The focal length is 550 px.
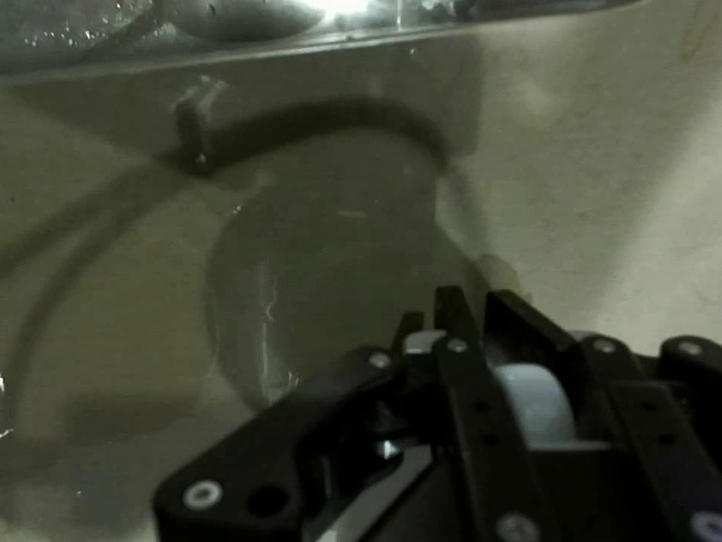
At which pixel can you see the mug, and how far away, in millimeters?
(540, 406), 115 millimeters

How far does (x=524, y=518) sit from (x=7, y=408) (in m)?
0.183

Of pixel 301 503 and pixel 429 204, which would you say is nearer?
pixel 301 503

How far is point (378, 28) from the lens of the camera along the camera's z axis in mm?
329

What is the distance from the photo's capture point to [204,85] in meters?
0.163

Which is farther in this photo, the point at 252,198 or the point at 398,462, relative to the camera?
the point at 252,198

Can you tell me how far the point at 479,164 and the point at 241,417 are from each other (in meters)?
0.125

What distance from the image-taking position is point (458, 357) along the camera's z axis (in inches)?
4.78

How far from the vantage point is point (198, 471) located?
8.9 cm

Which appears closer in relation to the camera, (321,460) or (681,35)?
(321,460)

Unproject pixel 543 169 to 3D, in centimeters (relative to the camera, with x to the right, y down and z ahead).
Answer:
(6.4, -3.5, 19.1)

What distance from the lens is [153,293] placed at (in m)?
0.183

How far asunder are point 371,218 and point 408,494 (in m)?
0.112

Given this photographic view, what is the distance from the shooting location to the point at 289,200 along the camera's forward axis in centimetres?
18.0

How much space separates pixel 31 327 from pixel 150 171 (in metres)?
0.065

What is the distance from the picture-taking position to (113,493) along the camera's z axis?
0.208 meters

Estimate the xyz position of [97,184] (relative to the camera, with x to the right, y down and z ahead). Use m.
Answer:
(-0.078, -0.026, 0.168)

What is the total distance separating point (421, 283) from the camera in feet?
0.652
